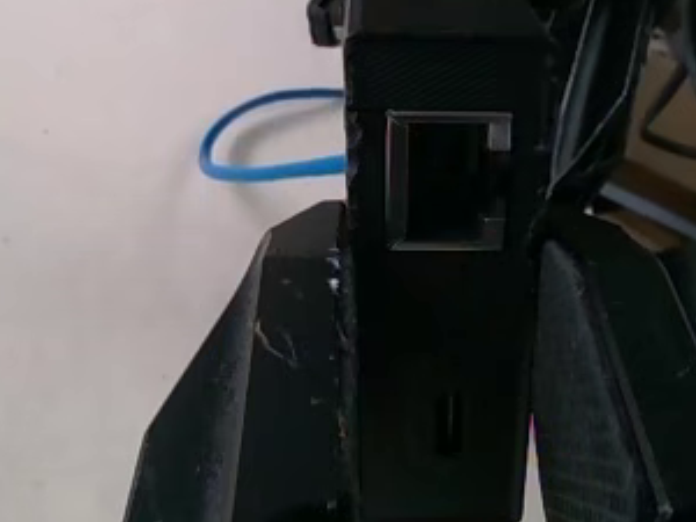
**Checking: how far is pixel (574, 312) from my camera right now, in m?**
0.080 m.

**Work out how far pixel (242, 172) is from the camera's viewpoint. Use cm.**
33.9 cm.

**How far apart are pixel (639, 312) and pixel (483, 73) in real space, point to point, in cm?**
2.7 cm.

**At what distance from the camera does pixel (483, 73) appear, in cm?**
8.7 cm.

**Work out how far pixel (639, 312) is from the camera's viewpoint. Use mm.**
76 mm.

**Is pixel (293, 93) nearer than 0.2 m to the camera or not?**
No.

